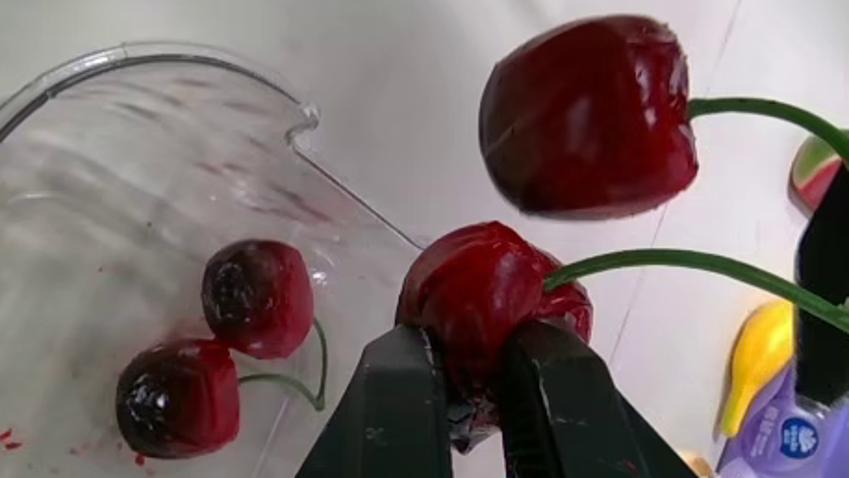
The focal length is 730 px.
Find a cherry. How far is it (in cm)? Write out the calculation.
Pixel: (178, 389)
Endpoints: (117, 399), (238, 399)
Size in the image = 238 - 117 = 121 px
True size ~ 2.8 cm
Distance from the camera = focal length * true size / size in the image = 730 * 2.8 / 121 = 16.9 cm
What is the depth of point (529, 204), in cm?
9.4
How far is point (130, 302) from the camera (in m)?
0.181
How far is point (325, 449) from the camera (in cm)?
7.1
